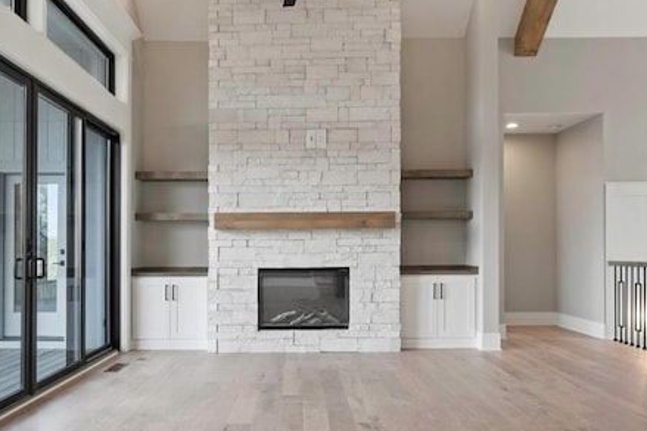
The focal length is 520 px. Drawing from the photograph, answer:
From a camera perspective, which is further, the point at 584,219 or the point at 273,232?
the point at 584,219

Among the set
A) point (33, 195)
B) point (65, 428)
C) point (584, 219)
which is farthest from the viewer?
point (584, 219)

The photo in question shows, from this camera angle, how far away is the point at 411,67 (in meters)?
6.48

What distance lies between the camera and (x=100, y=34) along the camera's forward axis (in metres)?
5.16

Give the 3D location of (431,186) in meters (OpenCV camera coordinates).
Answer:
(1.29, -0.34, 6.34)

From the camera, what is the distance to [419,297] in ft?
18.7

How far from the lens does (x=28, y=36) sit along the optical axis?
3.52 meters

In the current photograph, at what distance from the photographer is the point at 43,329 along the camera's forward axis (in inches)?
154

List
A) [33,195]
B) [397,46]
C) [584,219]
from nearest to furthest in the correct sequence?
[33,195], [397,46], [584,219]

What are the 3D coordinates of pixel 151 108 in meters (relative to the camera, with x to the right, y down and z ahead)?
(-2.07, -1.28, 6.27)

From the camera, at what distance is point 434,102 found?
21.2ft

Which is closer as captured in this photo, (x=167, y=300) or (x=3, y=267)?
(x=3, y=267)

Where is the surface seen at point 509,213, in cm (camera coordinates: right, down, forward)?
(263, -3, 747)

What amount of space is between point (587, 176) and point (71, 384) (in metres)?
6.30

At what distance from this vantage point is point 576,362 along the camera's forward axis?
5.00 metres

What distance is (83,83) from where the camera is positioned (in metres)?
4.44

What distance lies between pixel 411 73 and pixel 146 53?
3219 mm

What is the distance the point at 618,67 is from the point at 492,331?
372cm

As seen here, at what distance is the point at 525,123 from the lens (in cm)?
701

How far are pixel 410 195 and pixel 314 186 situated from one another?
1.37 m

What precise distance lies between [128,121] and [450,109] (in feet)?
12.3

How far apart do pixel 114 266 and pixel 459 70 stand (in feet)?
15.1

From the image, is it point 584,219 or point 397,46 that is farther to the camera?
point 584,219
